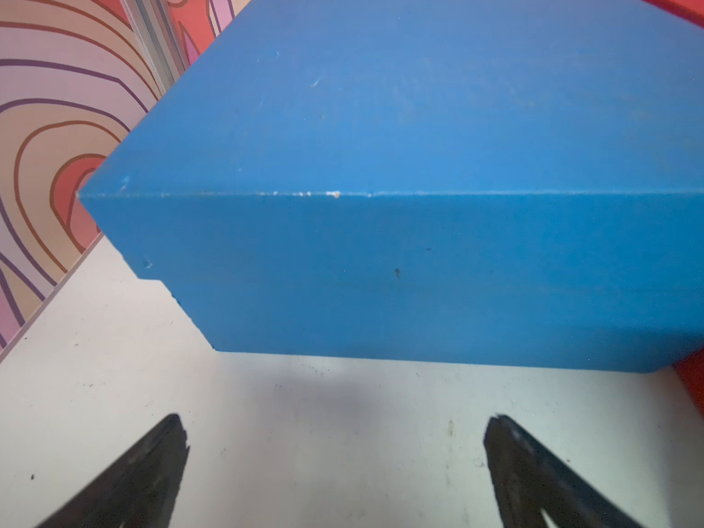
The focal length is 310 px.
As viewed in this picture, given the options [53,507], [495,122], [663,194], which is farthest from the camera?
[53,507]

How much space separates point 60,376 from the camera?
176 mm

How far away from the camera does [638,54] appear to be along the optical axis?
138 millimetres

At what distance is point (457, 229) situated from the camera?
99mm

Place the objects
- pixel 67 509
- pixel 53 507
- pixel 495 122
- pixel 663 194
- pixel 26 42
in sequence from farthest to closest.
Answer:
pixel 26 42
pixel 53 507
pixel 495 122
pixel 663 194
pixel 67 509

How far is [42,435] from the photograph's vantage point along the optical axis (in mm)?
156

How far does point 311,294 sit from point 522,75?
0.122 metres

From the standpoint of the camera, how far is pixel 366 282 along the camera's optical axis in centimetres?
12.3

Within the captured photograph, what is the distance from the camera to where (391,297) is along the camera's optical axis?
0.427 feet

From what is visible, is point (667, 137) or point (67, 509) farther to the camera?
point (667, 137)

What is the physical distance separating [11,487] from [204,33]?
0.445 m

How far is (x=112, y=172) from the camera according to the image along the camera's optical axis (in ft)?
0.327

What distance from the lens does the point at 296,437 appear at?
15.6 centimetres

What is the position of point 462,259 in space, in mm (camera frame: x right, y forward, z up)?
(38, 110, 1)

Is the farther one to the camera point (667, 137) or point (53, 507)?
point (53, 507)

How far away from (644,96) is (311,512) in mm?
204

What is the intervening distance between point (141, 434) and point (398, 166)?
0.591 ft

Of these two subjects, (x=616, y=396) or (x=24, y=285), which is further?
(x=24, y=285)

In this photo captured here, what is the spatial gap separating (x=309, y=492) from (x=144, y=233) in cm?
12.8

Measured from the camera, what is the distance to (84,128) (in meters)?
0.292

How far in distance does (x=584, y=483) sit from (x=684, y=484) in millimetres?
127

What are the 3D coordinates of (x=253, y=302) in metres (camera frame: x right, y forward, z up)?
(-0.046, 0.139, -0.016)

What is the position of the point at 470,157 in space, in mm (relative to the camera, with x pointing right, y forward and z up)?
(37, 98, 31)
